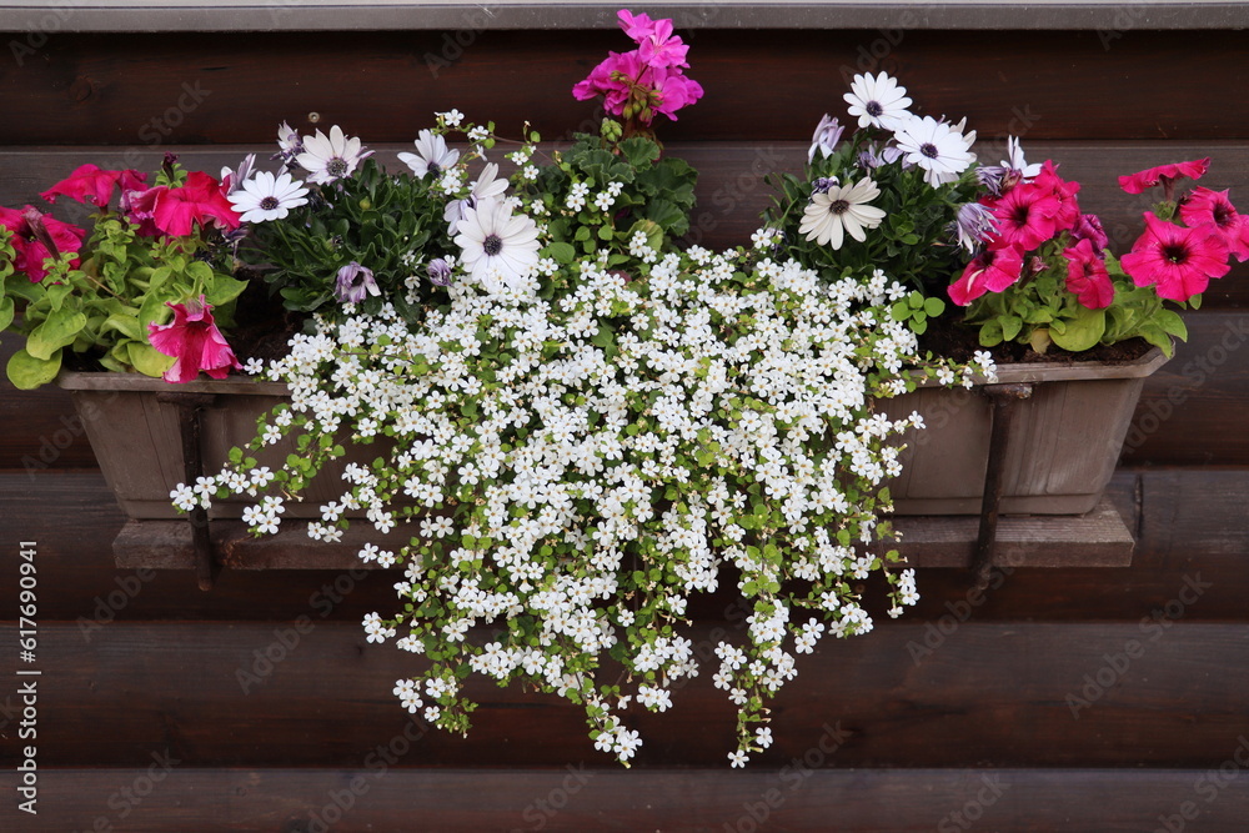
Please work out how wide the cascading white flower cluster @ (615, 476) is. Tell me briefly. About 460 mm, judging by the image.
Distance of the cascading white flower cluster @ (615, 476) relative to the wooden ledge @ (914, 542)? Tell me briefly. 232 mm
Work out how long the wooden ledge @ (914, 542) is. Tell me briefly. 739 mm end to end.
Please estimate how far the rectangular flower box @ (1034, 445) lies from the brown plastic planter @ (159, 435). Tell me briefly. That's roughly 620 mm.
